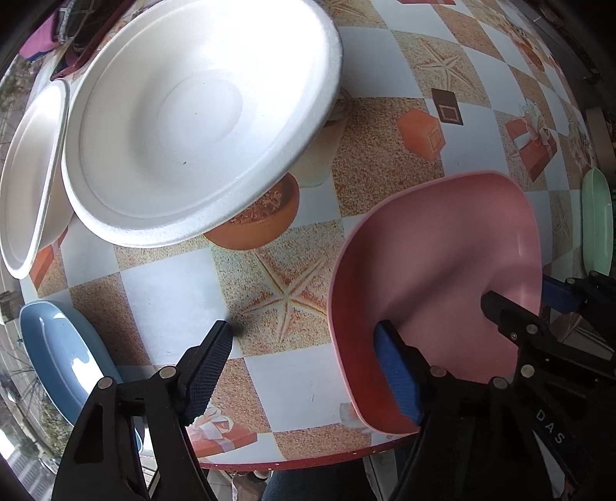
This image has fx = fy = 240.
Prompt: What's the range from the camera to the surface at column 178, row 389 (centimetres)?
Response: The depth is 6.7 centimetres.

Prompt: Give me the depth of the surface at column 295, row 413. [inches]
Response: About 5.8 inches from the camera.

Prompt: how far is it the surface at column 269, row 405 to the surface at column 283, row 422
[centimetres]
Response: It comes to 2.2 centimetres.

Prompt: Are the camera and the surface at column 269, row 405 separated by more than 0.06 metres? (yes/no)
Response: yes

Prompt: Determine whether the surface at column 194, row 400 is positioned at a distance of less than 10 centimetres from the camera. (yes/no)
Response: yes

